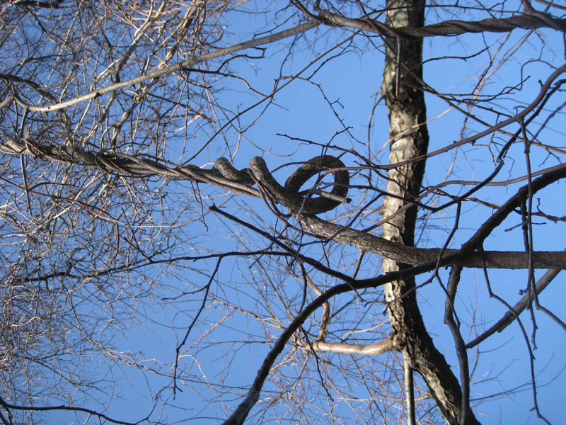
<question>Depth to the knot on branch, please. Give it in m. Digits only.</question>
<answer>1.41</answer>
<question>What's the camera depth reading for pixel x=399, y=253, in m? Digits only.</question>
<answer>1.36</answer>
<question>Is it the case that pixel x=231, y=181 is closer to the camera than pixel x=412, y=339?</question>
<answer>yes</answer>
